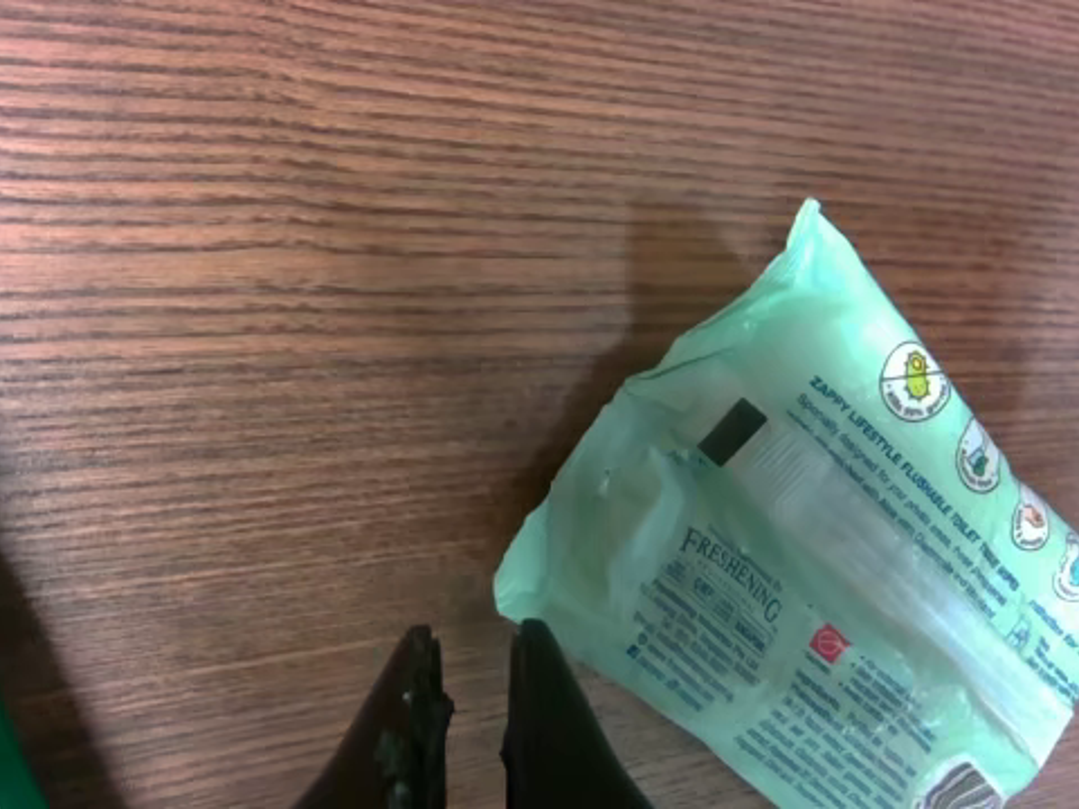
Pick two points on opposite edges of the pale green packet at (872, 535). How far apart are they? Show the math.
Physical size ≈ 6.9 cm
Edge pixels: (684, 724), (981, 427)
Size in pixels = √((981 − 684)² + (724 − 427)²) = 420 px
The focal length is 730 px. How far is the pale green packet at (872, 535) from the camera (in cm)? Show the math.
Distance = focal length × physical size / size in pixels = 730 × 6.9 / 420 = 12.0 cm
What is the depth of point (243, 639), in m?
0.109
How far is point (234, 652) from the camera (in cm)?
10.9
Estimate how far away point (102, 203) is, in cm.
9.7
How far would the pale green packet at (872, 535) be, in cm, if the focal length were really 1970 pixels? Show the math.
Distance = focal length × physical size / size in pixels = 1970 × 6.9 / 420 = 32.4 cm
